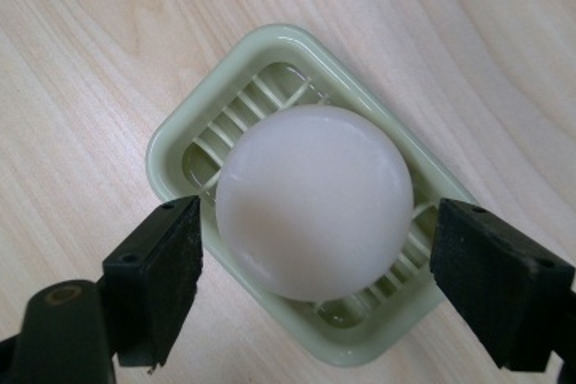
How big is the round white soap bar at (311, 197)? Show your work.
True size ≈ 6.5 cm
Edges: (256, 123), (374, 281)
Size in pixels = √((374 - 256)² + (281 - 123)²) = 197 px
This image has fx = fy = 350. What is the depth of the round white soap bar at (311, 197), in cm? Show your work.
Depth = focal length · true size / size in pixels = 350 · 6.5 / 197 = 11.5 cm
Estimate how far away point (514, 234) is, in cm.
7.6
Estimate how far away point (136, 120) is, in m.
0.165
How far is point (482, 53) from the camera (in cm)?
14.7
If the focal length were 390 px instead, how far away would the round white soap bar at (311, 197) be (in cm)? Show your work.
Depth = focal length · true size / size in pixels = 390 · 6.5 / 197 = 12.9 cm
